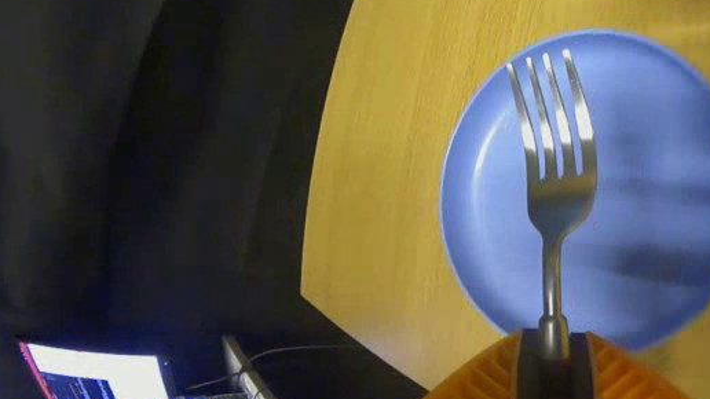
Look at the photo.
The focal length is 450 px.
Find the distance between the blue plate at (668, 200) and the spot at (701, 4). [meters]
0.137 m
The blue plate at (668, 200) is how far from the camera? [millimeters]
189 mm
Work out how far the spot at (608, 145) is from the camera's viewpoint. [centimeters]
22.3 cm
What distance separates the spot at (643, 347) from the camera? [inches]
7.2 in
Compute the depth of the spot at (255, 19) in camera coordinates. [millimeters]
883 mm
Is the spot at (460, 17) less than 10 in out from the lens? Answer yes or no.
no
